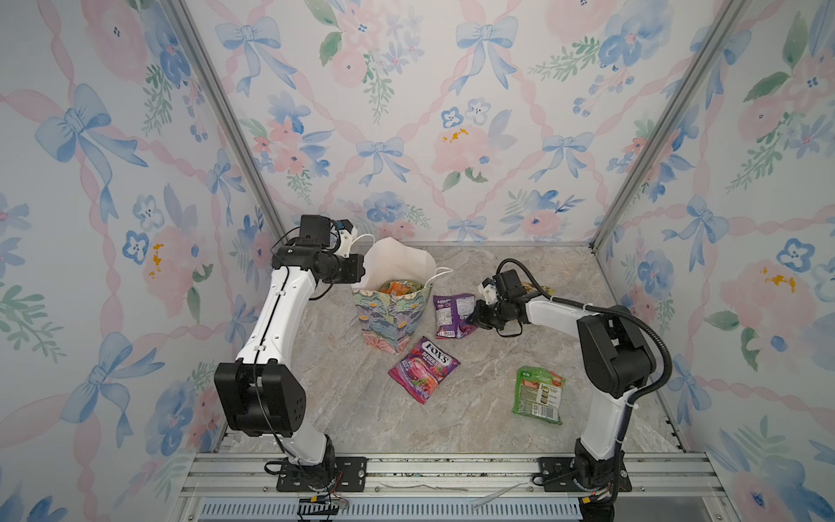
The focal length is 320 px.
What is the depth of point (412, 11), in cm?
73.7
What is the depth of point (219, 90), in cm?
82.6
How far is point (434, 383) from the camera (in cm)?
87.5
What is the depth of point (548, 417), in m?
0.824
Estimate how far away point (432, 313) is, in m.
1.037
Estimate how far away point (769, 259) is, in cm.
63.4
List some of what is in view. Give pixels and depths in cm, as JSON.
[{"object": "green snack packet", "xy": [539, 392], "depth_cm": 87.4}, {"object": "magenta Fox's candy packet", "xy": [419, 374], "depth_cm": 88.0}, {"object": "aluminium rail frame", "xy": [401, 488], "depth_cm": 74.1}]
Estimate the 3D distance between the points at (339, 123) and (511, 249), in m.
0.721
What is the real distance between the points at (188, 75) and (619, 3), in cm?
99.8
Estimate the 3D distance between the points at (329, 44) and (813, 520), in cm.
135.8
